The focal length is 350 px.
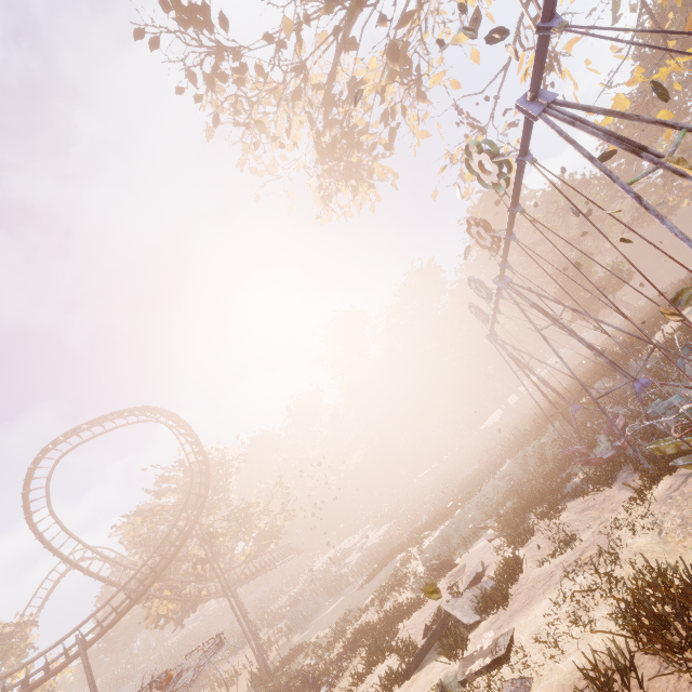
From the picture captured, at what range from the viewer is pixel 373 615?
17.9m

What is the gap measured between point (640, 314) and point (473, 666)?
1876 inches

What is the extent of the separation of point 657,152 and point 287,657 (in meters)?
29.1

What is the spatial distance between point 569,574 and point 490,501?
13.2 metres

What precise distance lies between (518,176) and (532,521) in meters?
10.9

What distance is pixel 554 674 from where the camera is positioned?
546 centimetres

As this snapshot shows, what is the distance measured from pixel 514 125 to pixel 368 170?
10271mm

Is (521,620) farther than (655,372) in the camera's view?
No

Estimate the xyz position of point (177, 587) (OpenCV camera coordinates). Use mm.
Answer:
(-14320, 20582, 29469)

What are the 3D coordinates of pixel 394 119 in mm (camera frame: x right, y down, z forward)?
(2925, -13769, 21031)

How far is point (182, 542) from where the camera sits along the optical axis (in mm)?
24484

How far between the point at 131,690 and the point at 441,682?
215 ft

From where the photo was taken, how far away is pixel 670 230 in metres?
4.05

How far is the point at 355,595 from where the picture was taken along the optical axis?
86.3 feet

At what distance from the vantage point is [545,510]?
12.5 m

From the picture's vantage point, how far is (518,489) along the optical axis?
1725 centimetres

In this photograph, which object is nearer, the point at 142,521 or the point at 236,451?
the point at 142,521

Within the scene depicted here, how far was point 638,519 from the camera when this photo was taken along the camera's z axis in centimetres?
733

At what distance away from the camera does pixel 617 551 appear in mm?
6930

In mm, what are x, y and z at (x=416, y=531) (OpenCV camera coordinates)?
(5591, 14638, 27312)

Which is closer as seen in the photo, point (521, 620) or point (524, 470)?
point (521, 620)

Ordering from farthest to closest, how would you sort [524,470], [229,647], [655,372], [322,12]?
1. [229,647]
2. [524,470]
3. [655,372]
4. [322,12]

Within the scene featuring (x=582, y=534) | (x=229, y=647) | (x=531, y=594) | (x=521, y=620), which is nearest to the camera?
(x=521, y=620)
